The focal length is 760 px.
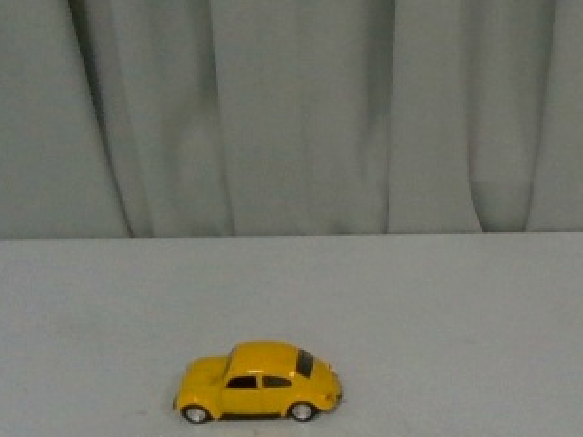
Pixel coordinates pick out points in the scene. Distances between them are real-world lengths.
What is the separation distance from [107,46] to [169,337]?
22.9cm

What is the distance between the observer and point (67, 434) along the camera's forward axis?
0.51 meters

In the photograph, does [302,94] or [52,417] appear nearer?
[52,417]

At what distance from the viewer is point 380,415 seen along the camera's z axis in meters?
0.49

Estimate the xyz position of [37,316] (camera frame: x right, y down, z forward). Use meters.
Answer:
(-0.198, 0.078, 0.619)

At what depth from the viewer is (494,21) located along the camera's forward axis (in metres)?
0.57

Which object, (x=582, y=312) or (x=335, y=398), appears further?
(x=582, y=312)

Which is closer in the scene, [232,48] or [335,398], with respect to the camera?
[335,398]

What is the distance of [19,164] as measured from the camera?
66.7cm

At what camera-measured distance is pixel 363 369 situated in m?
0.53

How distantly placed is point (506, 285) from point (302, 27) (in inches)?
10.16

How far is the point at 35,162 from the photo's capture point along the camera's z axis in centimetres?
66.4

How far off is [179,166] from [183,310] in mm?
129

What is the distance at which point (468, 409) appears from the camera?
0.48 metres

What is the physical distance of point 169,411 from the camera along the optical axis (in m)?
0.51

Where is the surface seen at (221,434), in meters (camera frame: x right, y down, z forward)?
(-0.044, 0.138, 0.484)

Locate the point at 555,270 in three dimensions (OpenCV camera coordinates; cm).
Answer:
(22.1, 4.3, 61.0)

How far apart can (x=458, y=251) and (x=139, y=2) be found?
32.1cm

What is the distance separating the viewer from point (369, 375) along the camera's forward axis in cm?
52.5

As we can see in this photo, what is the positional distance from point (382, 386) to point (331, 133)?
0.22 meters

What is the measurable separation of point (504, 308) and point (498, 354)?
59 millimetres
